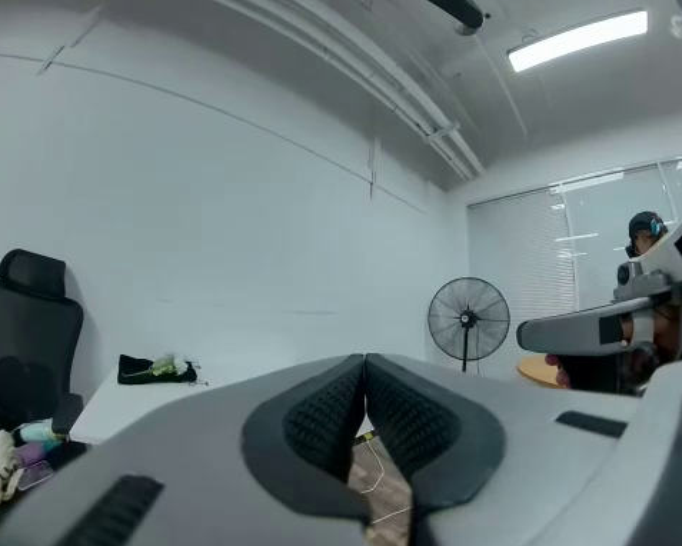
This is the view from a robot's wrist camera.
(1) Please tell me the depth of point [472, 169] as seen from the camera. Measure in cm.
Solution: 218.4
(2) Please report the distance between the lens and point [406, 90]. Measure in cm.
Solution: 132.0
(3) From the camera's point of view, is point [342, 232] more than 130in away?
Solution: no
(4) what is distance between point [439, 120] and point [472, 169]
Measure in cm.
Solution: 99.8
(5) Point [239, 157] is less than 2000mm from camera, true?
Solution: yes
